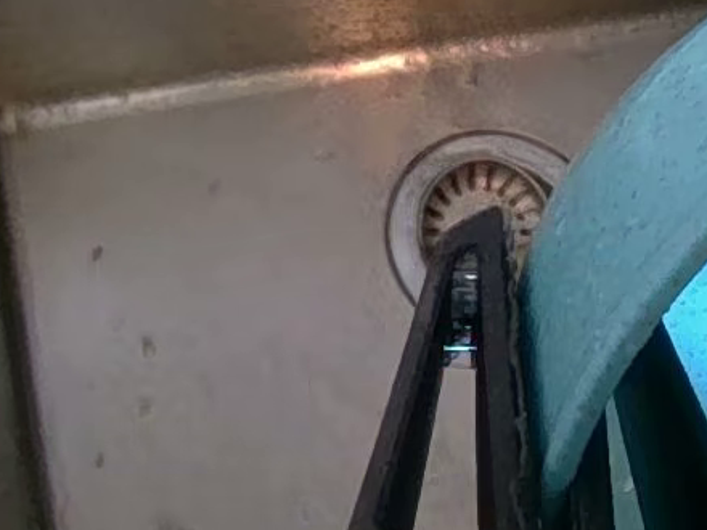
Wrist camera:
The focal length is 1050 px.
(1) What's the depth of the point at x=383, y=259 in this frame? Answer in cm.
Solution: about 53 cm
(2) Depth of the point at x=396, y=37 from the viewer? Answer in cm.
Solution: about 54 cm
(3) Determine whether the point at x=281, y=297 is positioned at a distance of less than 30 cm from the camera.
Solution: no
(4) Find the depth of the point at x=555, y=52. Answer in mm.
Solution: about 564 mm
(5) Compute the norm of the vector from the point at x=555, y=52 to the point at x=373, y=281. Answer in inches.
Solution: about 6 in
